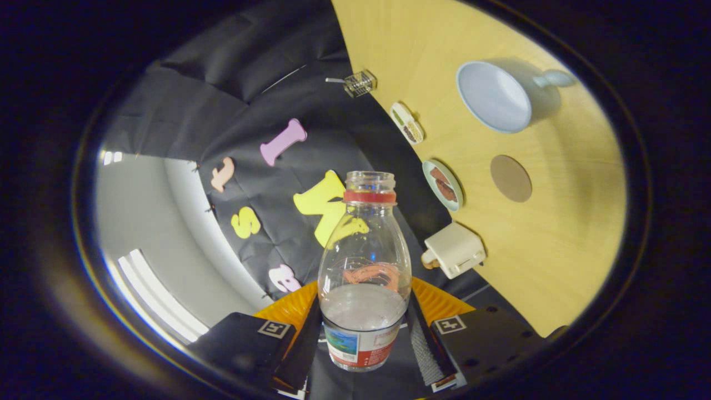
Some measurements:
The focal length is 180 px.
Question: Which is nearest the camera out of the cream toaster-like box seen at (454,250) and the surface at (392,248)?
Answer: surface at (392,248)

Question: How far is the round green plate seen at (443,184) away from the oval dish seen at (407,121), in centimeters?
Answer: 23.4

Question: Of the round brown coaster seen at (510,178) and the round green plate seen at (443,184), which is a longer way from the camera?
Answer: round green plate

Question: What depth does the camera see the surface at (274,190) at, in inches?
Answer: 35.0

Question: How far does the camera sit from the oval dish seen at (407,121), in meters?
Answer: 0.454

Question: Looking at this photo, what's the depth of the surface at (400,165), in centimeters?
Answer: 70.4

